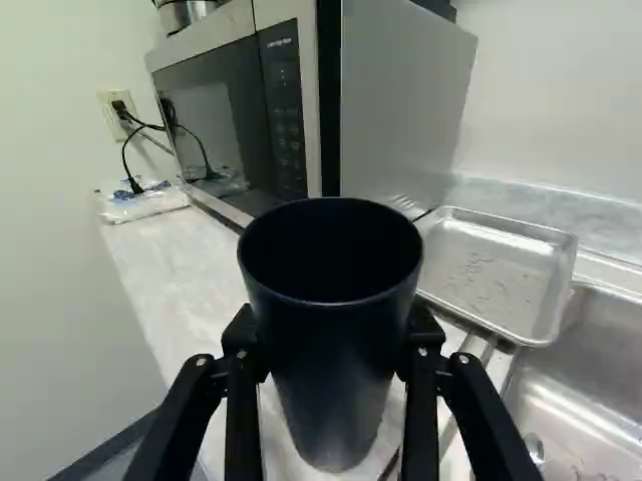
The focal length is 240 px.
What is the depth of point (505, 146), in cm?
47.2
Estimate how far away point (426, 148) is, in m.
0.40
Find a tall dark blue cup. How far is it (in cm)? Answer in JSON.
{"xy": [331, 265], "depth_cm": 14.5}
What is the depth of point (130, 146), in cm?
64.5
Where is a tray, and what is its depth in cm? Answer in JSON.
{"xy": [498, 271], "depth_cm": 36.8}
